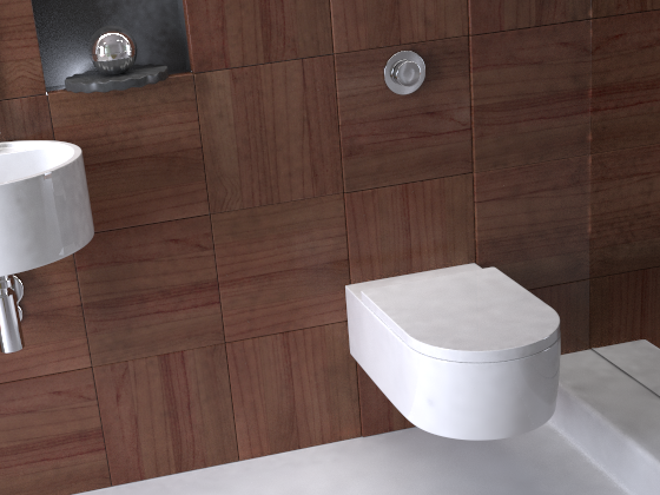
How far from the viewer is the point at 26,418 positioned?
2.36 m

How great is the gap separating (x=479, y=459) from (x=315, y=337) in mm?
478

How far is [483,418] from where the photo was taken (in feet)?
6.81

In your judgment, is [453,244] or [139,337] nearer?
[139,337]

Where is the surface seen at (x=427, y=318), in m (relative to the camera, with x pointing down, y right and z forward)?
(0.15, 0.20, 2.20)

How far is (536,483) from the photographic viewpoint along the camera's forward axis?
7.81ft

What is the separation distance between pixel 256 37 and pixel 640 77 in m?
0.83

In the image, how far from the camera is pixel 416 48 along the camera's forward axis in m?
2.38

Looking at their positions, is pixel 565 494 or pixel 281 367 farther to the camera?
pixel 281 367

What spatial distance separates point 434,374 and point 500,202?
0.62 metres

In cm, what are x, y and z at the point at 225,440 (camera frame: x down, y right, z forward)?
(47, -25, 252)

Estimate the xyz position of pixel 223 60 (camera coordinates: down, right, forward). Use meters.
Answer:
(-0.40, -0.23, 2.26)

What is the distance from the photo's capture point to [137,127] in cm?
225

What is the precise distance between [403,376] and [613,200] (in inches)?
27.9

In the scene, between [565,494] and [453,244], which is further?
[453,244]

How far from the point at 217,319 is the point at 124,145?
468 millimetres

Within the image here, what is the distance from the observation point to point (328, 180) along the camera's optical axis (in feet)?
7.90

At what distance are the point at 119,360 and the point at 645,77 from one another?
1311 millimetres

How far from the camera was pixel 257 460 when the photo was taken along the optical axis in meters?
2.55

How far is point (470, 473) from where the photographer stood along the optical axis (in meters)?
2.44

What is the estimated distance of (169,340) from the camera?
2405 millimetres
